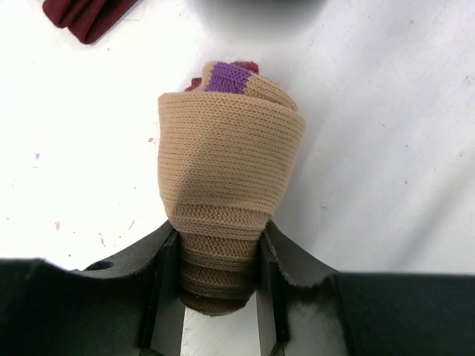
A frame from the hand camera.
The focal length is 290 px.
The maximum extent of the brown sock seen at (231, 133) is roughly 8.0 centimeters.
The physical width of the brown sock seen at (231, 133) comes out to 4.6 centimeters.
